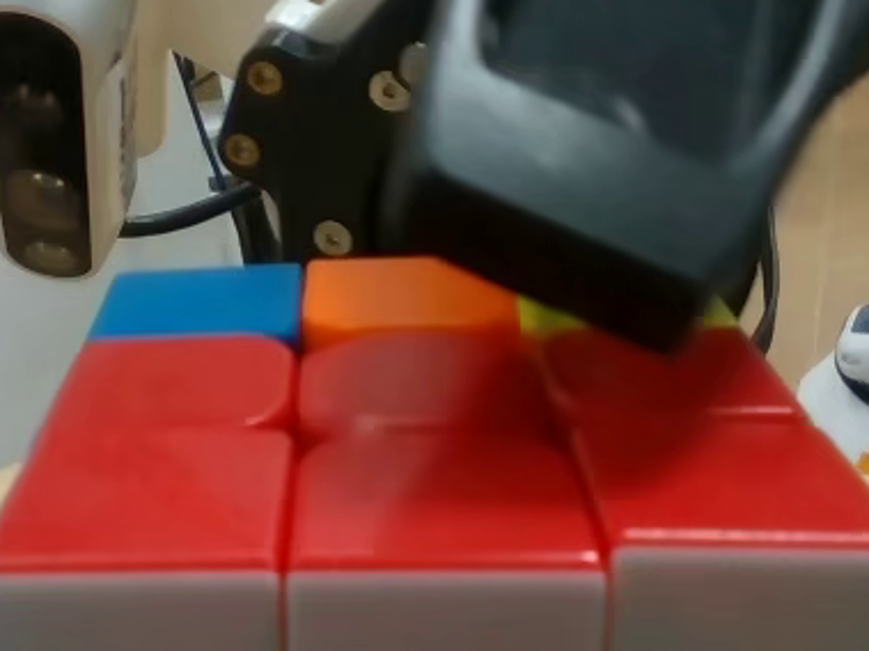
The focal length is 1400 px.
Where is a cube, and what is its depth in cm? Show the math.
Location: (443, 555)
Opposite edges: (287, 632), (601, 632)
Apparent span = 601 - 287 = 314 px
Actual span ≈ 1.7 cm
Distance = focal length · actual span / apparent span = 1400 · 1.7 / 314 = 7.6 cm
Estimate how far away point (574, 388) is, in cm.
9.7
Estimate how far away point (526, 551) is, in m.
0.077
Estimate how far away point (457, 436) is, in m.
0.091
